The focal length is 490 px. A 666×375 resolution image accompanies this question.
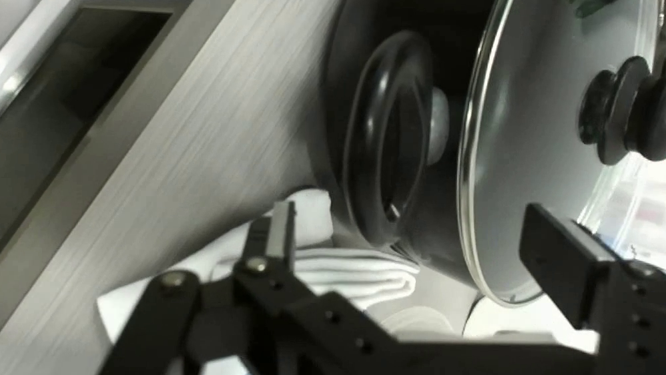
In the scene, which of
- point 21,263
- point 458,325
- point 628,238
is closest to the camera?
point 21,263

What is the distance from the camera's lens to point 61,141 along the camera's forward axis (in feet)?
1.22

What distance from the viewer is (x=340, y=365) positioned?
82 millimetres

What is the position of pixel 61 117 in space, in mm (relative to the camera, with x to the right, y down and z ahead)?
(-225, -58, 396)

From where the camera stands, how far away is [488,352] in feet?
0.30

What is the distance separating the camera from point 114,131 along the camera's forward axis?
0.754ft

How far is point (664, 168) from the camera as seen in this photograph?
69.3 cm

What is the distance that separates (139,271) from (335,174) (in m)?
0.12

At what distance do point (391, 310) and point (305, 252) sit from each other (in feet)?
0.49

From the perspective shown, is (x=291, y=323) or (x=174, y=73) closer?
(x=291, y=323)

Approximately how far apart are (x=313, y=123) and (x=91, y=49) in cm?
25.5

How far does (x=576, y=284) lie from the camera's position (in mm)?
134

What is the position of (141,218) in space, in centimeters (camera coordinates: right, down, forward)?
(-9.3, 1.5, 23.4)

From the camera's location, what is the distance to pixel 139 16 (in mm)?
397

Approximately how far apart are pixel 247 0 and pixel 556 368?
0.21m

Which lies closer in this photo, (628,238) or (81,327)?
(81,327)

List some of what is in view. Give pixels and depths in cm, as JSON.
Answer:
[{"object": "rounded black knob", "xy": [640, 110], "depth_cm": 25.3}, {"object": "pale grey fitting", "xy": [438, 127], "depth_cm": 22.5}]

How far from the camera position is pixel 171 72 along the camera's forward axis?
0.23m
